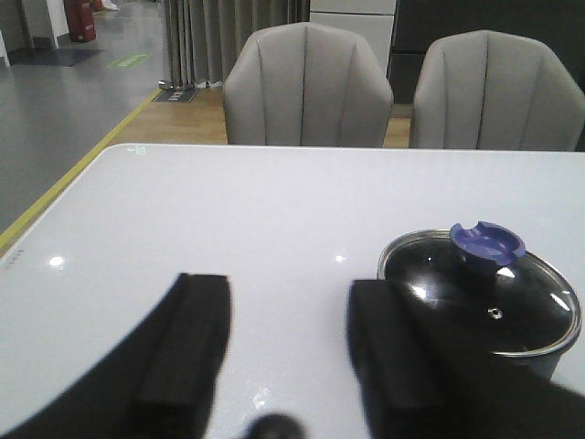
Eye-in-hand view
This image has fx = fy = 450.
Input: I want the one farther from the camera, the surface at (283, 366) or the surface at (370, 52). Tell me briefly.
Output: The surface at (370, 52), it's more distant.
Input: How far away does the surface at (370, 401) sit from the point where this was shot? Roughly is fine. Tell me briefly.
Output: The camera is 8 cm from the surface at (370, 401).
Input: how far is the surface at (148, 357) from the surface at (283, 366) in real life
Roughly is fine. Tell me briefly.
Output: 37 cm or so.
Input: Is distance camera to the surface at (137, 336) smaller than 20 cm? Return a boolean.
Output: True
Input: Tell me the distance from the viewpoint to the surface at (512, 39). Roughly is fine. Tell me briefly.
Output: Its depth is about 130 cm.
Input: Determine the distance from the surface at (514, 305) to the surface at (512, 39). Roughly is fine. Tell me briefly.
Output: It's about 116 cm.
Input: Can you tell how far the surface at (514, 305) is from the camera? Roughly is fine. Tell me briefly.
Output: 38 cm, roughly.
